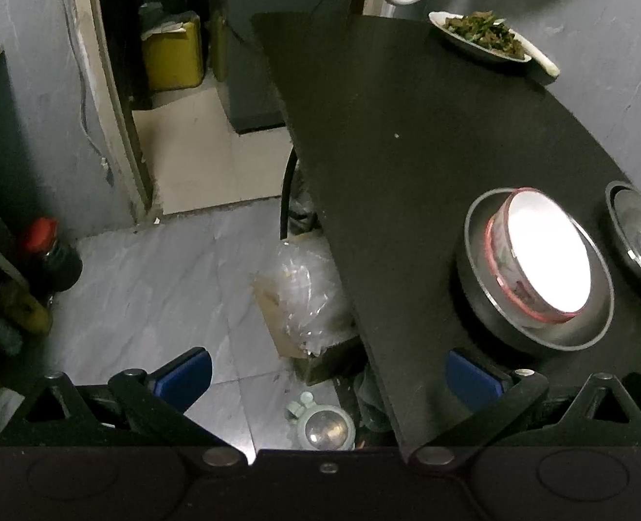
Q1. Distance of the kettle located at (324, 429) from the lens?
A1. I'd estimate 65.4 cm.

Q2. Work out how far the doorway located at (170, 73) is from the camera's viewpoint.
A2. It's roughly 152.2 cm from the lens.

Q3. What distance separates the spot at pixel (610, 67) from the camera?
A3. Its depth is about 36.7 cm.

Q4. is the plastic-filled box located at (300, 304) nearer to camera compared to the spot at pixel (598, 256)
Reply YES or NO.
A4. NO.

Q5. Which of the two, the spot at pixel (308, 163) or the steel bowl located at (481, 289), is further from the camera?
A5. The spot at pixel (308, 163) is farther.

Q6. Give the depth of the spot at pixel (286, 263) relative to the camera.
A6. 69.6 cm or so.

